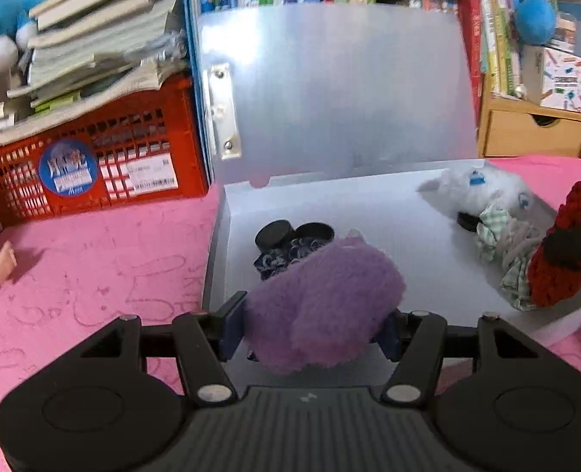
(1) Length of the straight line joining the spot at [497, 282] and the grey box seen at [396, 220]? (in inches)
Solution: approx. 4.3 inches
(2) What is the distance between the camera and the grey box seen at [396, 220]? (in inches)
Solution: approx. 11.1 inches
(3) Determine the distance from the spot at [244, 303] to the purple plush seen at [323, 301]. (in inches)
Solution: approx. 1.4 inches
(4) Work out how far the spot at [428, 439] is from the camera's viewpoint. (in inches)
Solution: approx. 1.8 inches
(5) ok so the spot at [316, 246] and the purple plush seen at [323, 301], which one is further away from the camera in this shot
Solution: the spot at [316, 246]
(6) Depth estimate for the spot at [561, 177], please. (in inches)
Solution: approx. 13.3 inches
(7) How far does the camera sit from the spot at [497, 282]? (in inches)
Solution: approx. 8.1 inches
